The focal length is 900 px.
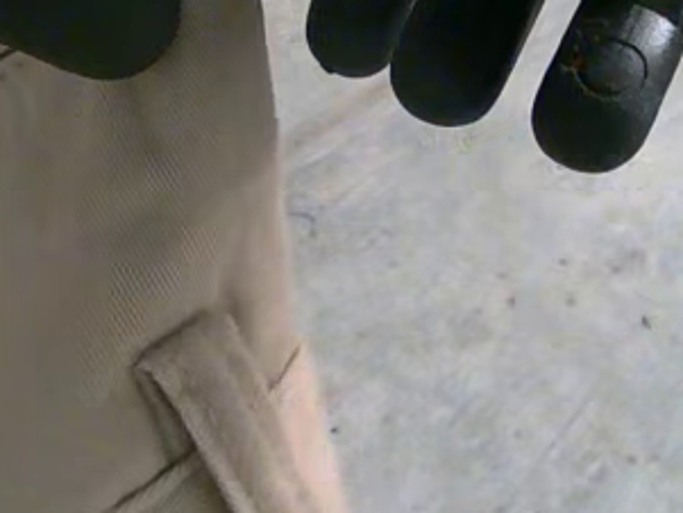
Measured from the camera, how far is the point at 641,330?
636 millimetres

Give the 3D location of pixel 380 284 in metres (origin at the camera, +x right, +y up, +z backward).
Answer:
(0.026, -0.018, -0.609)

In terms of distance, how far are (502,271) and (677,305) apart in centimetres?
13.0

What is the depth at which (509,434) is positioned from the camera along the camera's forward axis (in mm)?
584

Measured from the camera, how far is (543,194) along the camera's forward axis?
667 millimetres

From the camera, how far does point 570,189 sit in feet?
2.209

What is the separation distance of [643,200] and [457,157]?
14.8 centimetres

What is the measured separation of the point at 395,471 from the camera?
559 mm

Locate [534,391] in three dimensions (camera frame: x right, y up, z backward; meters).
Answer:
(0.125, -0.086, -0.599)

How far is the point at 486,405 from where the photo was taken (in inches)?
23.16

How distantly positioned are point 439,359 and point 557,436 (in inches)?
3.47

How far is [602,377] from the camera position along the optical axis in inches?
24.17

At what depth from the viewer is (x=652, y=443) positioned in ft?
1.974

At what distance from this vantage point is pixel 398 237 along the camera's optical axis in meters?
0.625

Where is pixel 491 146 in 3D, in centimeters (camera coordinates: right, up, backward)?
(11.3, 8.4, -67.5)

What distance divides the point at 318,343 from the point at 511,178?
199 millimetres
